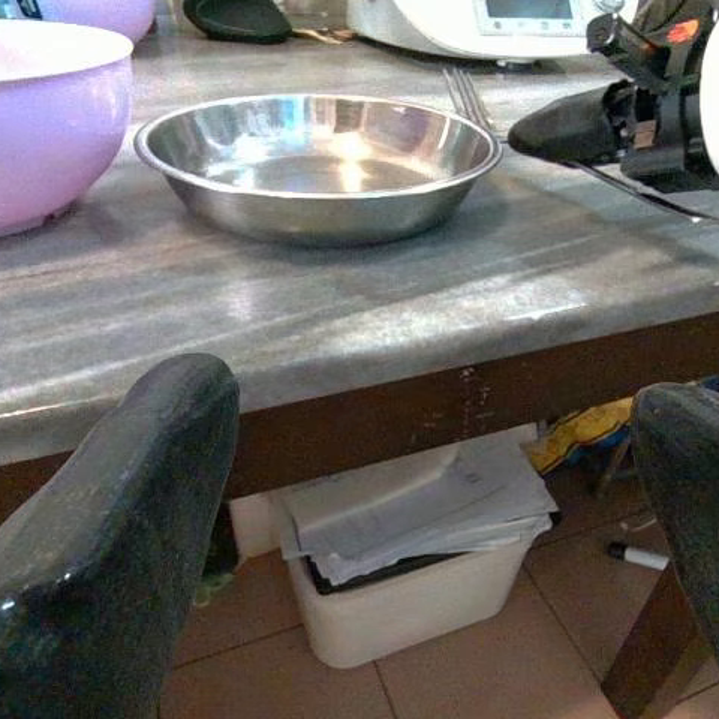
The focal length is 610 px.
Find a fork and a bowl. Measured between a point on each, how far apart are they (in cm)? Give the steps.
Fork: at (463, 90), depth ≈ 48.7 cm
Bowl: at (333, 171), depth ≈ 30.1 cm
Offset across the image ≈ 15.0 cm
Depth offset = 48.7 − 30.1 = 18.6 cm
Total distance = √(offset across the image² + depth offset²) = √(15.0² + 18.6²) = 23.9 cm
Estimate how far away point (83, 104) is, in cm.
20.4
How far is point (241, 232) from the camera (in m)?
0.24
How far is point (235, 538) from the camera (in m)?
0.94
